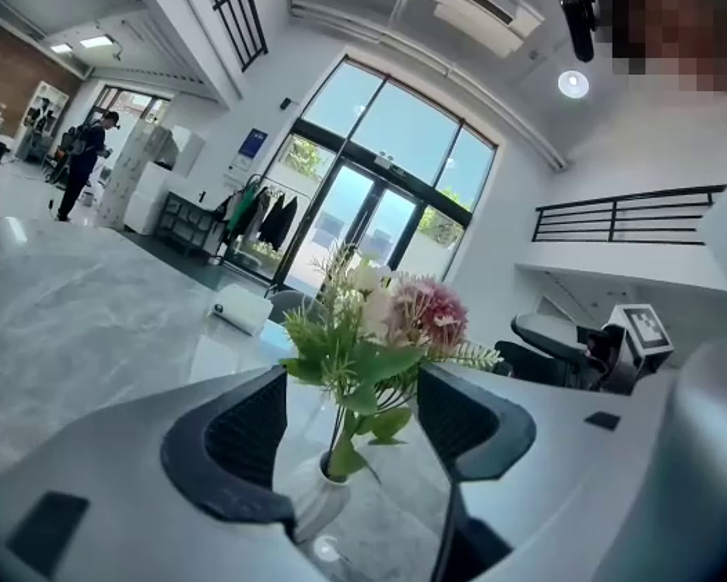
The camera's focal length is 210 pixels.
1. What is the distance between the camera and point (274, 161)?
roughly 300 cm
2. Which one is farther, camera-wise: point (245, 198) or point (371, 102)?
point (371, 102)
3. Estimate depth: point (303, 100).
roughly 261 cm
4. Any idea how far point (221, 297) is from point (303, 100)?
roughly 391 cm
5. Estimate the distance from the camera to point (221, 297).
roughly 49 cm
6. How far back from the lens is point (502, 140)?
roughly 332 cm
